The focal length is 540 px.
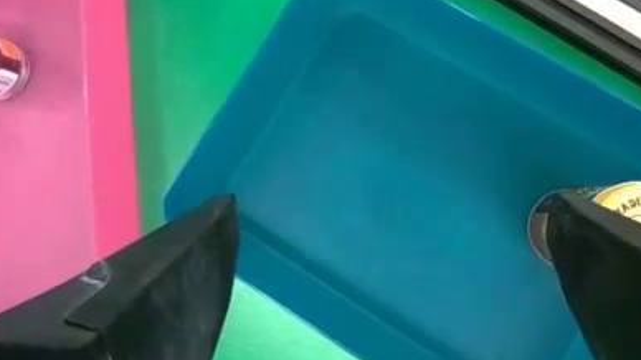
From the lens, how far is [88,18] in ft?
1.029

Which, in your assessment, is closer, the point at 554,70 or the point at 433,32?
the point at 554,70

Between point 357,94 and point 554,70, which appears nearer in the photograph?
point 554,70

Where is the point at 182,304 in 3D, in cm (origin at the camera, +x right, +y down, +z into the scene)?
(-1.9, 1.8, 8.0)

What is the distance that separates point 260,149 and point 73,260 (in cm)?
14.6

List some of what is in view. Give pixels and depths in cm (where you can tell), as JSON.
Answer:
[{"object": "blue tray", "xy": [375, 151], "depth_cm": 34.9}, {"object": "pink tray", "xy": [78, 33]}]

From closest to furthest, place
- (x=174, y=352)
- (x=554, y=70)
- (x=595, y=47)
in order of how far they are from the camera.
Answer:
1. (x=174, y=352)
2. (x=554, y=70)
3. (x=595, y=47)

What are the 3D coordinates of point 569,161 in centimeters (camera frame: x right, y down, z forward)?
(15.7, -1.2, 32.8)

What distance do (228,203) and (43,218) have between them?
0.326 meters

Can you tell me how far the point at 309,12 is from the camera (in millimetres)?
317

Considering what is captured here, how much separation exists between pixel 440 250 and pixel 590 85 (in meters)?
0.134

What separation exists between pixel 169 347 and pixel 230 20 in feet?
1.063

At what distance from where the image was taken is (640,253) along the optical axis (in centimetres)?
8.1

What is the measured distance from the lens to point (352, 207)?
0.350 meters

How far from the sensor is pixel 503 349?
1.085 feet

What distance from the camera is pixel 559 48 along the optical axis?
1.090 feet

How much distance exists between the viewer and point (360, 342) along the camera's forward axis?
0.317m

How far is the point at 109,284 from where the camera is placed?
0.071 m
